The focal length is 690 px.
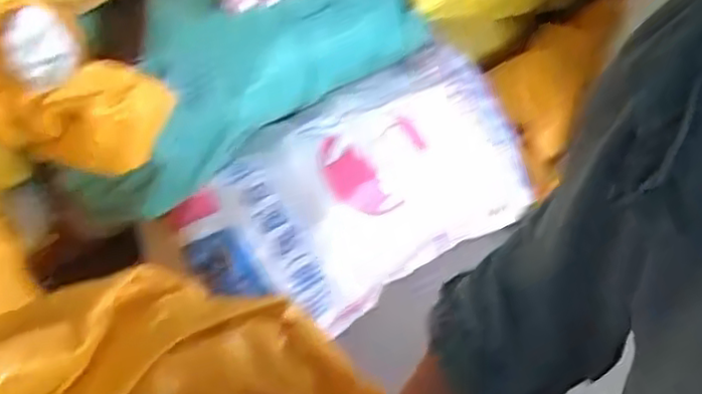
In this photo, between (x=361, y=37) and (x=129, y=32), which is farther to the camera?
(x=361, y=37)

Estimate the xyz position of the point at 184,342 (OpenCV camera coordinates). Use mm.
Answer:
(-139, 121, 576)

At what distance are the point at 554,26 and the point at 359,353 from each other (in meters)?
0.83

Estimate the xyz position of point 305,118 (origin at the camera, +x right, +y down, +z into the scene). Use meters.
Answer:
(-0.078, -0.134, 1.177)

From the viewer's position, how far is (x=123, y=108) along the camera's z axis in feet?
2.94

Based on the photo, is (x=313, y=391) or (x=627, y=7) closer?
(x=313, y=391)

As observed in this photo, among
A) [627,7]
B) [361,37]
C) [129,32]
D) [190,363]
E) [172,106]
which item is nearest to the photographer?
[190,363]

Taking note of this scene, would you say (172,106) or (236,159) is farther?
(236,159)

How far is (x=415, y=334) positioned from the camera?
129.3 cm

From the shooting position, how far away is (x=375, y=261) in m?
1.19

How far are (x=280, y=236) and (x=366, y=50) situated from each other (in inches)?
14.84

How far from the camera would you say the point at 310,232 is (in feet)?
3.52

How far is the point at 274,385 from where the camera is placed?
0.58 metres

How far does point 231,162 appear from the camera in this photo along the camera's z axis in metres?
1.08

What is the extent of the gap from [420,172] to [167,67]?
48.4 centimetres

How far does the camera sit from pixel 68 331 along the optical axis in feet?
1.88

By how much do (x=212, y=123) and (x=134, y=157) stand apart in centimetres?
12.7

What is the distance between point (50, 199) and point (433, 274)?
27.64 inches

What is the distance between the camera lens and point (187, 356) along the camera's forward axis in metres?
0.57

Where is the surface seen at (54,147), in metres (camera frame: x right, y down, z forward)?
(-0.393, -0.066, 0.918)

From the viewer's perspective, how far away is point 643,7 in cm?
134.4

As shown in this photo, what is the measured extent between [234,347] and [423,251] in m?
0.75

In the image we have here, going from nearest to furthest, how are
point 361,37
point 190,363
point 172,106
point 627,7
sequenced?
point 190,363
point 172,106
point 361,37
point 627,7
